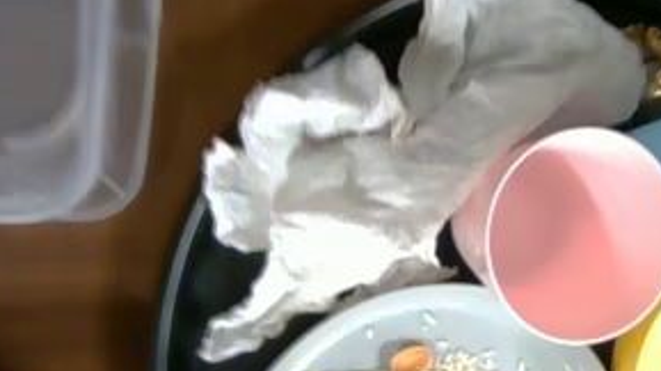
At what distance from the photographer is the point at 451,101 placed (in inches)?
11.72

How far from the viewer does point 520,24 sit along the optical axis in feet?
1.009

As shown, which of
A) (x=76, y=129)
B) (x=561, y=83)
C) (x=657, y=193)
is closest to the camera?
(x=657, y=193)

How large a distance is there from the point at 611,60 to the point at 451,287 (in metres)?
0.117

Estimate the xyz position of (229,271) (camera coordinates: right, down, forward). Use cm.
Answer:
(-3.9, 3.5, 31.7)

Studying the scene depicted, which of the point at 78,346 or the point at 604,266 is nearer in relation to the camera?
the point at 604,266

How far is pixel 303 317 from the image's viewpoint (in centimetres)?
32.4

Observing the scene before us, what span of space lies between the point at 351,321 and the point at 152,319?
0.268ft

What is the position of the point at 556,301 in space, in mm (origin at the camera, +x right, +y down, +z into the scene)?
(82, 42, 261)

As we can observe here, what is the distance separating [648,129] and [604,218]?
4.8cm

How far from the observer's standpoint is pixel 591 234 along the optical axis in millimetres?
278

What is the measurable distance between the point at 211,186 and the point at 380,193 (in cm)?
6.4

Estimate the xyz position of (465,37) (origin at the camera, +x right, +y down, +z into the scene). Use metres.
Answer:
(0.056, -0.061, 0.310)

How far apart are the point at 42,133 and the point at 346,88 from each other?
0.118 metres

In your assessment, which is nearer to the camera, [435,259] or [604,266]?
[604,266]

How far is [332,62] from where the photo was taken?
0.998ft

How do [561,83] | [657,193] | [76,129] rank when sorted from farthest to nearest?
[76,129]
[561,83]
[657,193]

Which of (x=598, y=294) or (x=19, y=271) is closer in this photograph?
(x=598, y=294)

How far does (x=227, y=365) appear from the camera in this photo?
321 mm

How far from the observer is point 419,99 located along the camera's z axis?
0.302 m

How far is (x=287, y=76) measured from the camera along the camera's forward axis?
0.301m

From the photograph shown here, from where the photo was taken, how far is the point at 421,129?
11.60 inches

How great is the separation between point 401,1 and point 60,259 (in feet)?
0.562
